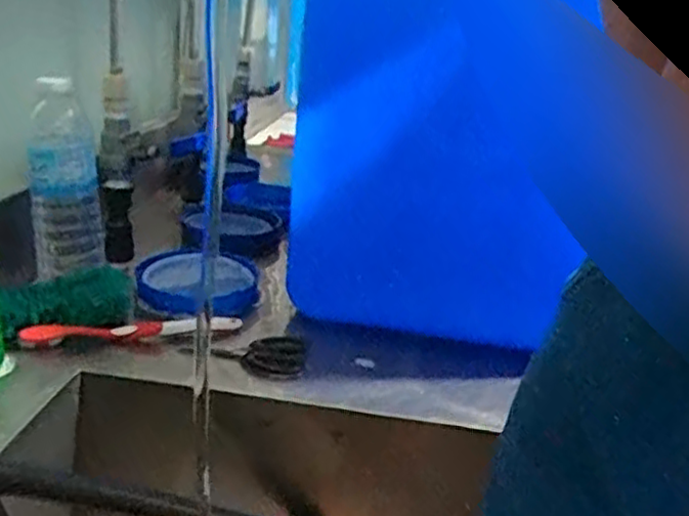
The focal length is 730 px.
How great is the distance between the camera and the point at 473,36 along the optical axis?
0.631 metres

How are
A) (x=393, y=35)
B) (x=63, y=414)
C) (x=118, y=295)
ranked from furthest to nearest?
(x=118, y=295) > (x=393, y=35) > (x=63, y=414)

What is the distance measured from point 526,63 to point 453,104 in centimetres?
7.3

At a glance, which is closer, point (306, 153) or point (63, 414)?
point (63, 414)

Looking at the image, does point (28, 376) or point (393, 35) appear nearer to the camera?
point (28, 376)

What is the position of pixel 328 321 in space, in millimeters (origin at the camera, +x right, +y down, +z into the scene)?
(-15, 58, 662)

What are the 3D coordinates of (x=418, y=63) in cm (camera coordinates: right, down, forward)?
(6.4, -16.8, 63.0)

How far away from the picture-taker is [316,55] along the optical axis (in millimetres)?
624

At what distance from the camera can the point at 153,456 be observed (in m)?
0.587

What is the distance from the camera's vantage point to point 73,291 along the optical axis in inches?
25.99

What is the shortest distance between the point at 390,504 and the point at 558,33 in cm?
52.3

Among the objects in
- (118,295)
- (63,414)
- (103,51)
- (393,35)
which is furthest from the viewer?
(103,51)

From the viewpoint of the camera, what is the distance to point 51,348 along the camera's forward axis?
1.965 feet

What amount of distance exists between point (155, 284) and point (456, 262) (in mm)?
302

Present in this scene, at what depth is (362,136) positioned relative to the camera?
0.640 m

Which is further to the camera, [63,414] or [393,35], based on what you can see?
[393,35]

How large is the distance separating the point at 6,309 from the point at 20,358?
1.70 inches

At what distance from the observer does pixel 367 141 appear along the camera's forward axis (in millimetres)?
641

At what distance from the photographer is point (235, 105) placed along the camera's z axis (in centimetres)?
110.9

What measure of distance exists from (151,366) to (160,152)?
0.264 metres

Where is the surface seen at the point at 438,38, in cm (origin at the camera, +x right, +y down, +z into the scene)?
(8.1, -18.9, 62.7)

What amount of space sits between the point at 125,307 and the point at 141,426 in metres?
0.158

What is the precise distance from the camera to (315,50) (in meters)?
0.623
